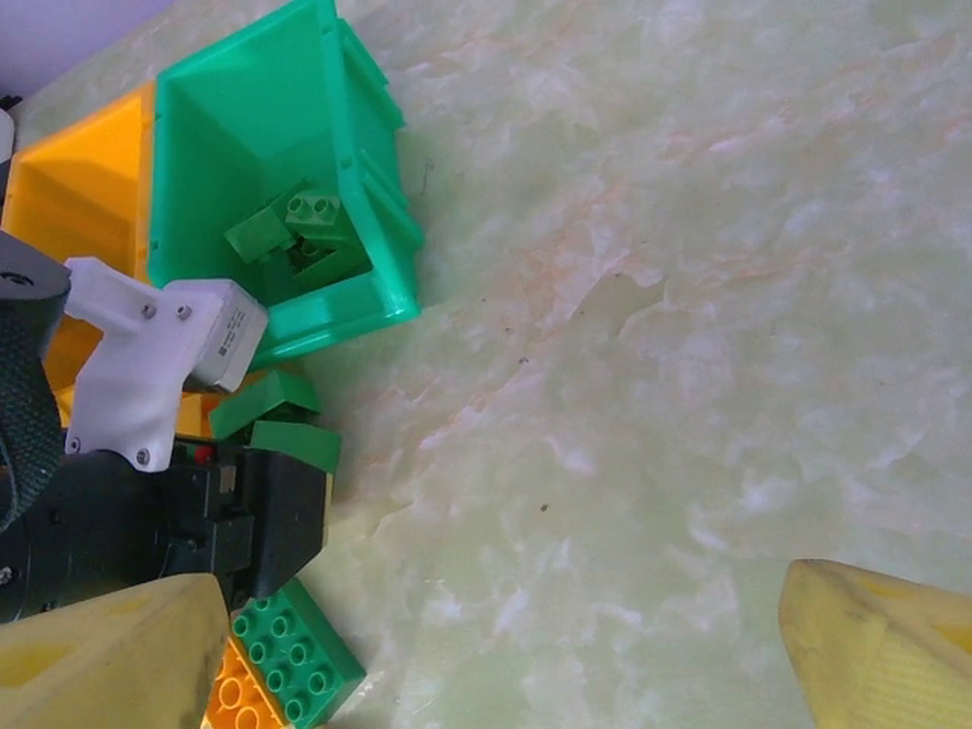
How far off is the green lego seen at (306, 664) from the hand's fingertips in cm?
about 21.9 cm
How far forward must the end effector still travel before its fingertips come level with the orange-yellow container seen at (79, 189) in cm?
about 34.0 cm
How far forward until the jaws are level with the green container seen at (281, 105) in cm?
about 32.9 cm
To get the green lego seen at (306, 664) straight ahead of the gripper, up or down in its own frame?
down
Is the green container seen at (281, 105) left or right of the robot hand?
left
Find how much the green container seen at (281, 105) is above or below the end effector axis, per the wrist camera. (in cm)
6.6 cm up
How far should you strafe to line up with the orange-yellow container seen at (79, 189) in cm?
28.0 cm left
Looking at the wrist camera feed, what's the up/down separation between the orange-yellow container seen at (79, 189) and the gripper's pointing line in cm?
1.5 cm up
